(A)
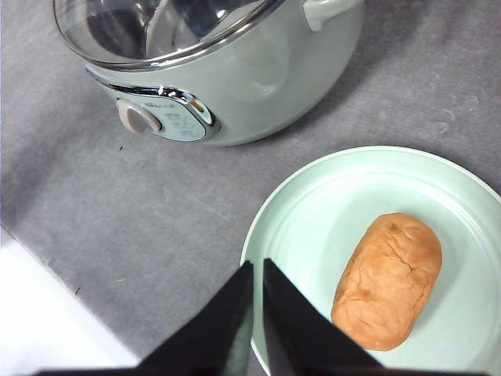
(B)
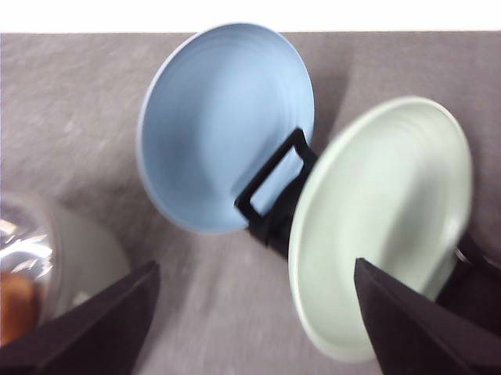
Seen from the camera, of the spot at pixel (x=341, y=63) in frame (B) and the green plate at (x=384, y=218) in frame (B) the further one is the spot at pixel (x=341, y=63) in frame (B).
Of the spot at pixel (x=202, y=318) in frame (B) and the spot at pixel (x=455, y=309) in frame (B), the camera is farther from the spot at pixel (x=202, y=318) in frame (B).
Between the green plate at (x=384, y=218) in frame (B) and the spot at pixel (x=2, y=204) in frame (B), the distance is 36.0 cm.
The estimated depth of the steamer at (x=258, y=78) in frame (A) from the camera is 25.3 cm.
